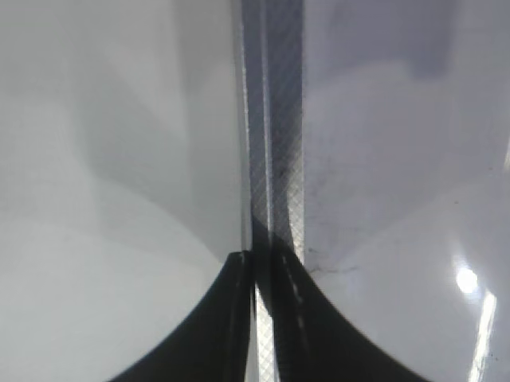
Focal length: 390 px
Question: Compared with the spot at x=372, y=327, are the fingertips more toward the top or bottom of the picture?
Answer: top

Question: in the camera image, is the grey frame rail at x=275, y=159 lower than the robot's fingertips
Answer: no

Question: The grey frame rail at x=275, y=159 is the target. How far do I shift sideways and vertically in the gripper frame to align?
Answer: 4 mm to the right, 35 mm up

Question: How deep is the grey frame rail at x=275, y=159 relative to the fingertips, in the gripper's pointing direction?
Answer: 12 mm

